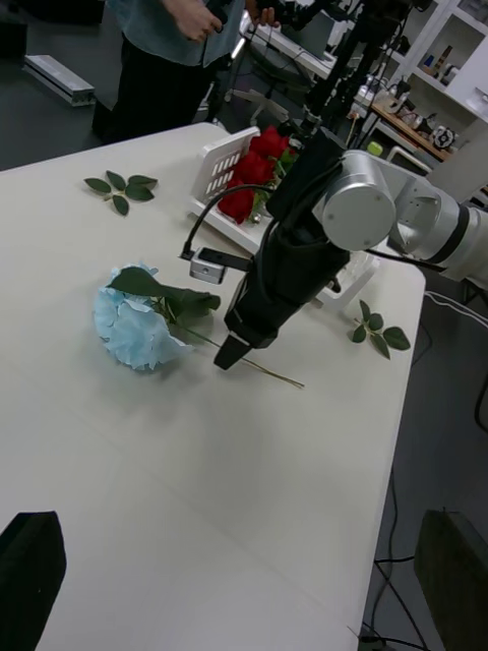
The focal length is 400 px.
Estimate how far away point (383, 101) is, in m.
2.543
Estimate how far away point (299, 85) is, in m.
3.383
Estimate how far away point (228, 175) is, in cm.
83.7
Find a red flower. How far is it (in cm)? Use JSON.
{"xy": [271, 143], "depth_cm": 77.9}
